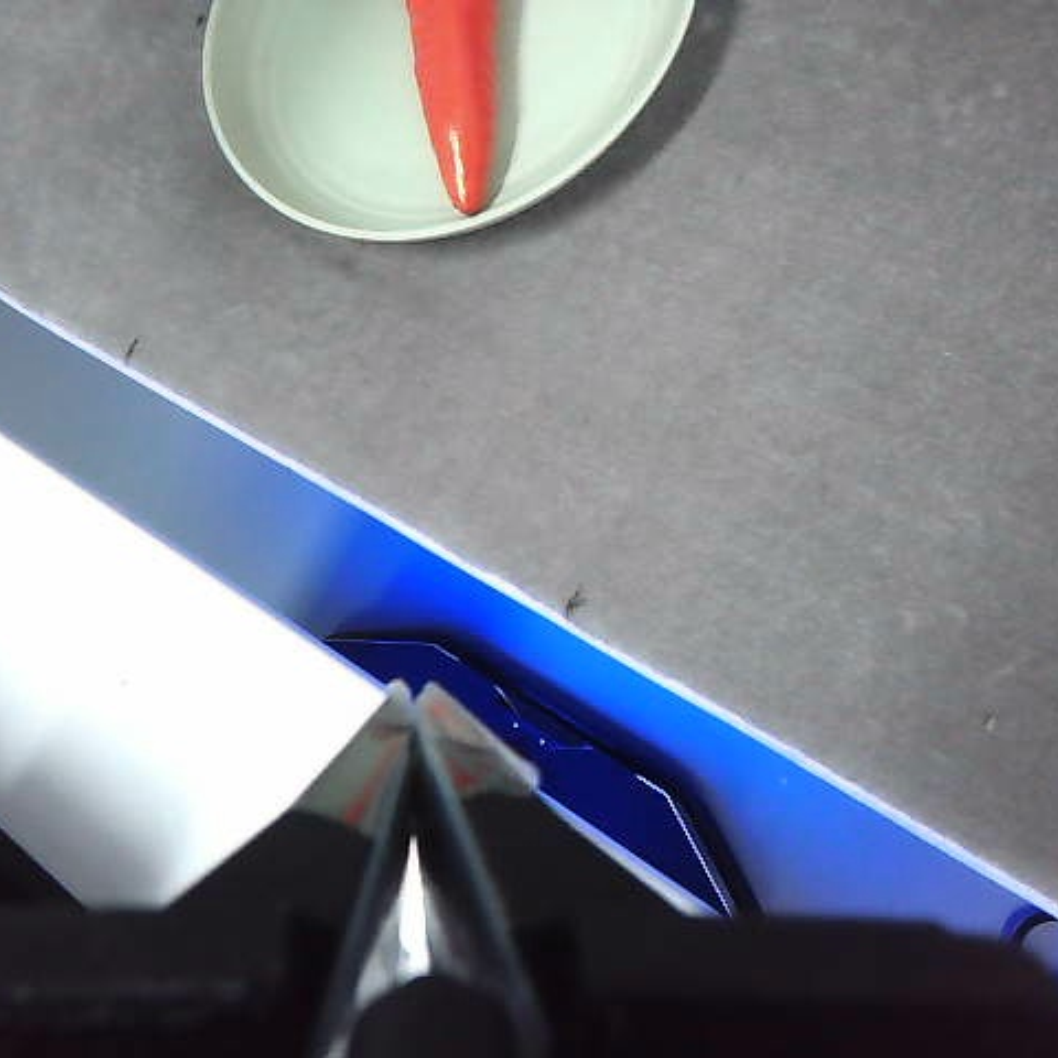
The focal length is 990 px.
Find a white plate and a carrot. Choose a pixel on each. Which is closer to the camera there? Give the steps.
White plate: at (307, 78), depth ≈ 41.9 cm
Carrot: at (455, 45), depth ≈ 36.2 cm
Depths: 36.2 < 41.9
Closer to the camera: carrot
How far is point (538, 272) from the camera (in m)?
0.367
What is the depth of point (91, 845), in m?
0.381
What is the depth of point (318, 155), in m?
0.408
